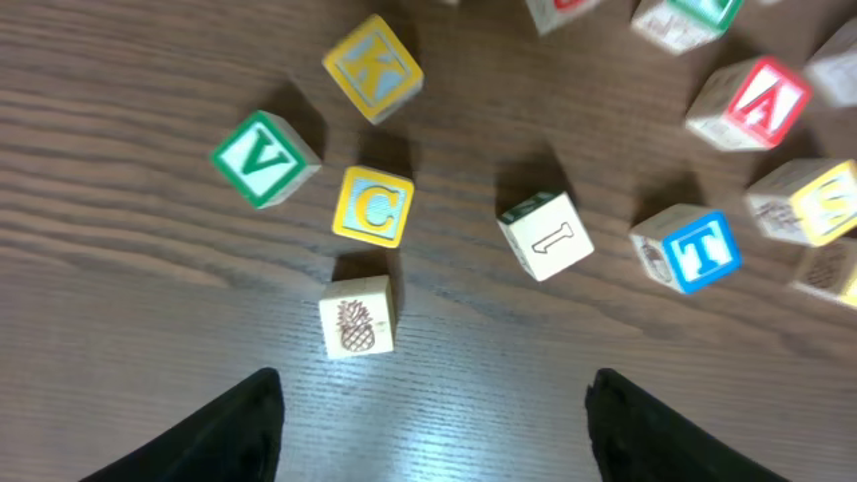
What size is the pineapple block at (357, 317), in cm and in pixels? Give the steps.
True span ≈ 3.4 cm
Edge pixels: (353, 280), (362, 353)
Apparent span = √((362 − 353)² + (353 − 280)²) = 74 px
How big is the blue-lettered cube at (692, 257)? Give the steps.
True span ≈ 4.1 cm
Edge pixels: (668, 209), (706, 285)
Apparent span = √((706 − 668)² + (285 − 209)²) = 85 px
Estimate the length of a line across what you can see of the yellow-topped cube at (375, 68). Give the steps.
True span ≈ 3.0 cm
Edge pixels: (345, 93), (404, 46)
Apparent span = √((404 − 345)² + (93 − 46)²) = 75 px
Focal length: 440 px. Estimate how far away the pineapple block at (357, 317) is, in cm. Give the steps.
Distance from the camera = focal length × true span / apparent span = 440 × 3.4 / 74 = 20.2 cm
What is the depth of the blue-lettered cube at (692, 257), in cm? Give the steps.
Distance from the camera = focal length × true span / apparent span = 440 × 4.1 / 85 = 21.2 cm
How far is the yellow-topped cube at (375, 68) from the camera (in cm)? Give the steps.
Distance from the camera = focal length × true span / apparent span = 440 × 3.0 / 75 = 17.6 cm
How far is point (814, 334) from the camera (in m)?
0.241
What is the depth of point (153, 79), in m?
0.202
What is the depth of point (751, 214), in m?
0.227
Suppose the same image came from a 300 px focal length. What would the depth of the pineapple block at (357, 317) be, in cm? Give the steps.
Distance from the camera = focal length × true span / apparent span = 300 × 3.4 / 74 = 13.8 cm
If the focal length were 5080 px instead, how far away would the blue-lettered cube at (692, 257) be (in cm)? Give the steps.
Distance from the camera = focal length × true span / apparent span = 5080 × 4.1 / 85 = 245.0 cm
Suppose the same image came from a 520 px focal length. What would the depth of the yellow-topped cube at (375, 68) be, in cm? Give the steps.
Distance from the camera = focal length × true span / apparent span = 520 × 3.0 / 75 = 20.8 cm
